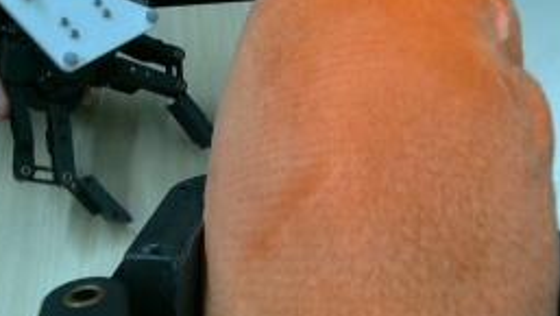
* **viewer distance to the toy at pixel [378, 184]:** 0.061 m
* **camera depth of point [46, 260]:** 0.302 m
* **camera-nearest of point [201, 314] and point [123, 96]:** point [201, 314]
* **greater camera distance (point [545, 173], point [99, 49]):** point [99, 49]
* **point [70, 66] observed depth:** 0.237 m
